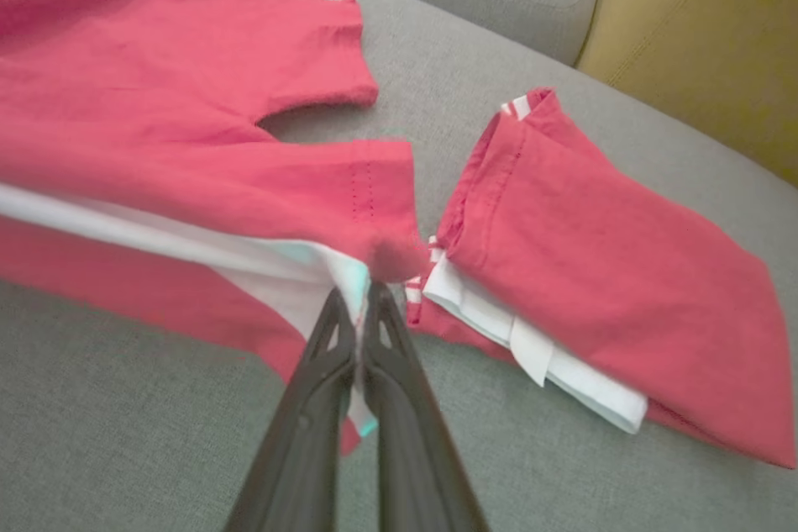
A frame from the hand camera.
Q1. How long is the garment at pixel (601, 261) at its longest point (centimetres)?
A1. My estimate is 21.9cm.

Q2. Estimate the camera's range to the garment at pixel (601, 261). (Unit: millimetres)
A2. 216mm from the camera.

